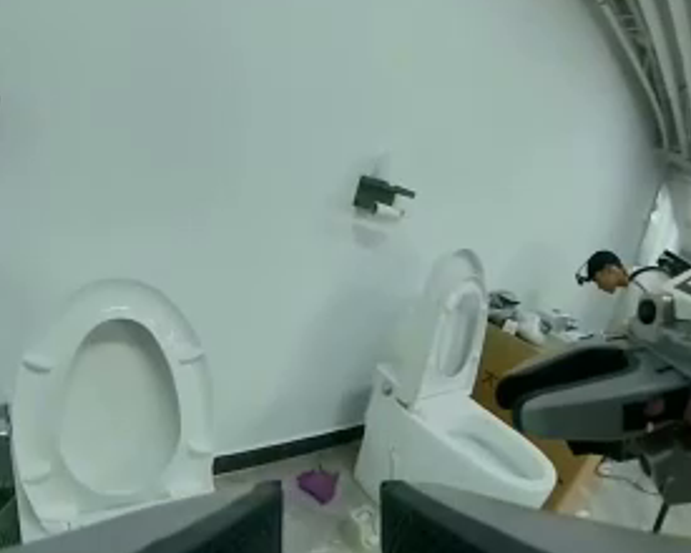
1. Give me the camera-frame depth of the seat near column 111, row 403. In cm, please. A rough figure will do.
That's 60 centimeters.
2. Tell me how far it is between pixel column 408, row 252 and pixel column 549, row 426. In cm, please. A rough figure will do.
About 130 centimeters, straight-line.
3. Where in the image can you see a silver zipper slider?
The camera can't see the silver zipper slider from here.
